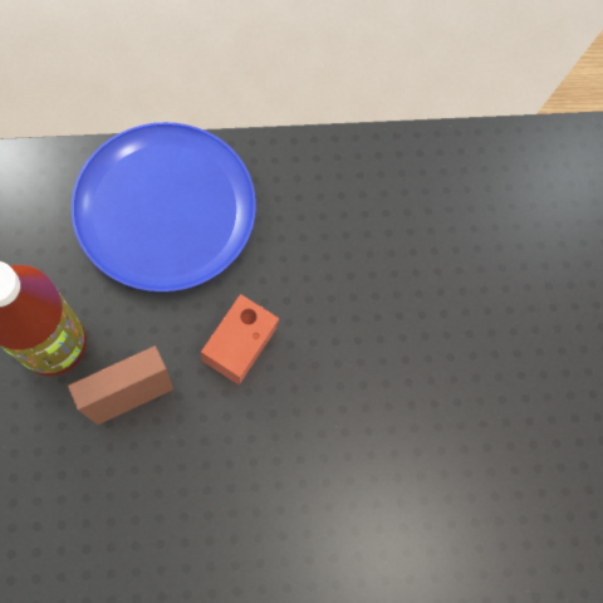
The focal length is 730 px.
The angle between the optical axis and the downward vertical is 18°.
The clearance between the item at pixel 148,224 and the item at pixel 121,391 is 0.07 metres.
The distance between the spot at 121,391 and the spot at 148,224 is 0.20 metres.
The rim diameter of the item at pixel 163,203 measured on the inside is 0.18 metres.
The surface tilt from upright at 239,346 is 90°.
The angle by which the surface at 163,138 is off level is 29°.
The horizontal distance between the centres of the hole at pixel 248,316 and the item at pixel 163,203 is 0.15 metres.
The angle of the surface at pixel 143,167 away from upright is 90°.
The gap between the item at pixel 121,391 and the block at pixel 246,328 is 0.04 metres.
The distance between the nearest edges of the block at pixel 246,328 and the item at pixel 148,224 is 0.03 metres.
